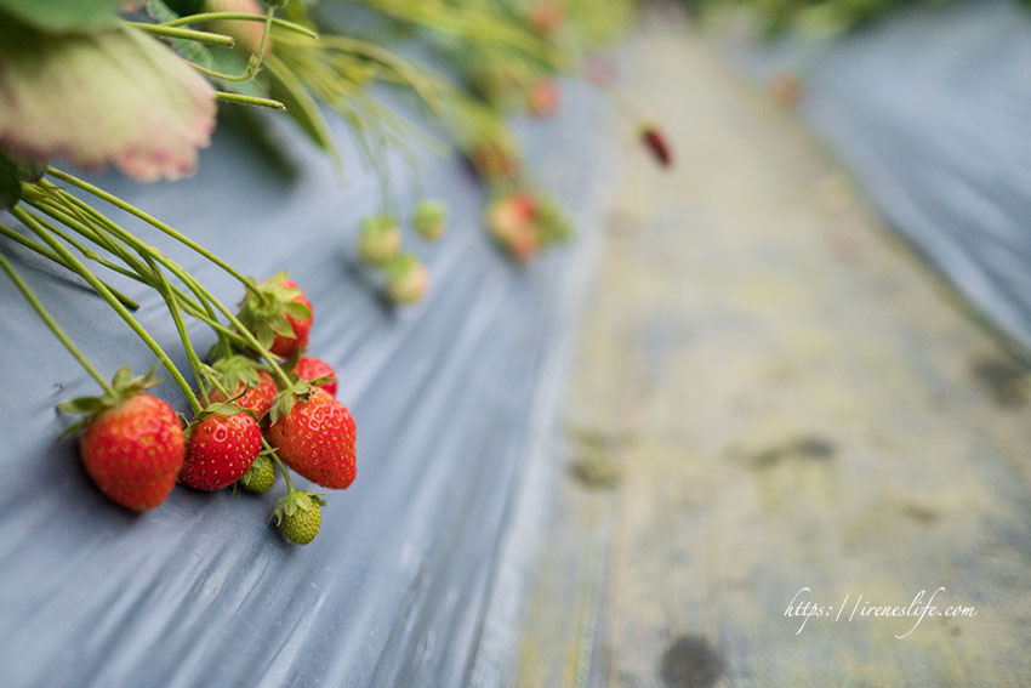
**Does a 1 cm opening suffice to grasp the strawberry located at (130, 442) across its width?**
no

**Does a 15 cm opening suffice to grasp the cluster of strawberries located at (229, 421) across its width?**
yes

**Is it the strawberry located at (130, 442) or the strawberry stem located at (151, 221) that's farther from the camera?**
the strawberry stem

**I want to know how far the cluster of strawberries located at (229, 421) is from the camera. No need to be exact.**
about 24 cm

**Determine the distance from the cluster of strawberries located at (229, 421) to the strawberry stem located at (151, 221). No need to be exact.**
about 7 cm

